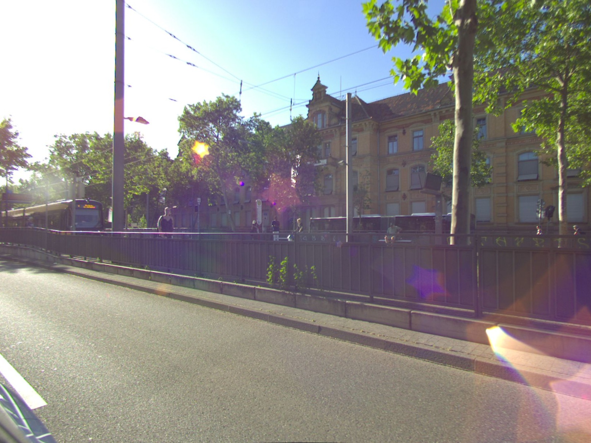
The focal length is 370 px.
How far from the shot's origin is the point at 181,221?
240ft

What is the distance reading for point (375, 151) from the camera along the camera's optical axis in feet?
148

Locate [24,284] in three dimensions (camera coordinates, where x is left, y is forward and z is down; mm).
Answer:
(7327, 10216, 1657)

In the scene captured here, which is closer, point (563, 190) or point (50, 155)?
point (563, 190)

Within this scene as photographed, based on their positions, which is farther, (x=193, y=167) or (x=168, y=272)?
(x=193, y=167)

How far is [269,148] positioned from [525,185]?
27.4 m

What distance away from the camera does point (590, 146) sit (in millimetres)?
18576

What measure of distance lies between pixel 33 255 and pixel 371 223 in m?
28.1

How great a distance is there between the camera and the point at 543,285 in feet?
12.1

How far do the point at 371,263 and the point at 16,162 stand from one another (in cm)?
3544

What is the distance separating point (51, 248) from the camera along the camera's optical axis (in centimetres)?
1550

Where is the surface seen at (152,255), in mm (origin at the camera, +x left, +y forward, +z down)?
(3566, 9345, 823)

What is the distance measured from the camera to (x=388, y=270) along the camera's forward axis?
4.90m

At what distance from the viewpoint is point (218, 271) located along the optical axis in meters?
7.58

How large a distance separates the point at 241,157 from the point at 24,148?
18982 mm

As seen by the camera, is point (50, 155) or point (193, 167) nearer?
point (193, 167)

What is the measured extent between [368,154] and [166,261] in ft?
125

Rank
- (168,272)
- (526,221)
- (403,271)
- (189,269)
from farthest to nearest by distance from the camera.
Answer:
(526,221) → (168,272) → (189,269) → (403,271)

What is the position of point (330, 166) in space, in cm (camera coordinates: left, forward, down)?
(-435, 4604, -675)

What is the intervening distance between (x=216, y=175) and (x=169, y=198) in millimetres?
13282

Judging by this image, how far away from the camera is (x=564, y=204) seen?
32505 millimetres

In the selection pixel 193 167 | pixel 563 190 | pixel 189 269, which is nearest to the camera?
pixel 189 269

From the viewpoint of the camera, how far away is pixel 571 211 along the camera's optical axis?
105 feet
